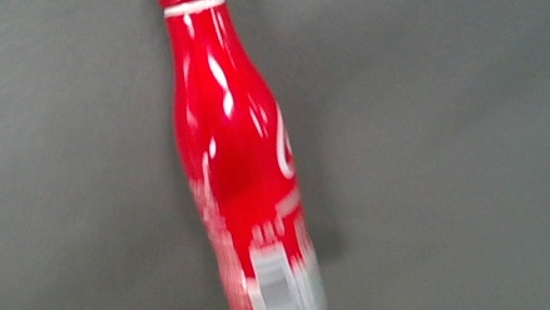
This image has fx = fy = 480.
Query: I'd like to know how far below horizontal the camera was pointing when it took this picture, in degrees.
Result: approximately 69 degrees
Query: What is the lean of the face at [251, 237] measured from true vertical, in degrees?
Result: approximately 81 degrees
